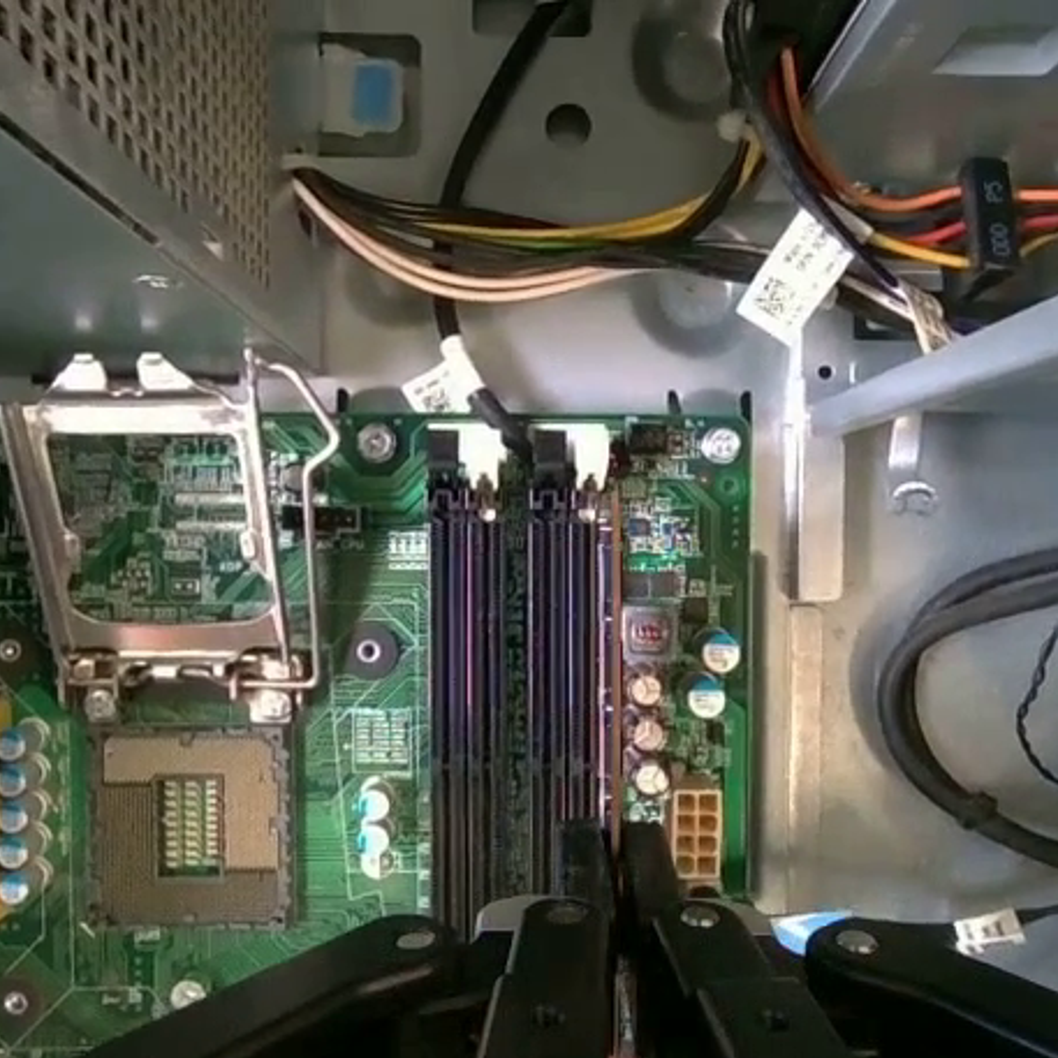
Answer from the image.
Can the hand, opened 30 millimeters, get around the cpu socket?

No

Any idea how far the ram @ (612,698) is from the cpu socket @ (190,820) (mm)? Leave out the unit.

92

